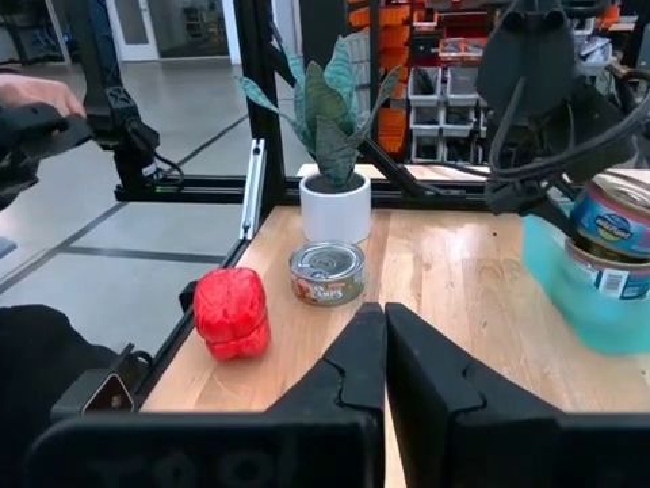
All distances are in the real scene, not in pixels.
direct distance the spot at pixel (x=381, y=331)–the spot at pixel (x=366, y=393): 25 mm
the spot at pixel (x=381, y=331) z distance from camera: 85 mm
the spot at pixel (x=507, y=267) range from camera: 513 mm
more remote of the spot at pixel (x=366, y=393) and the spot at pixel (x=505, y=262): The spot at pixel (x=505, y=262)
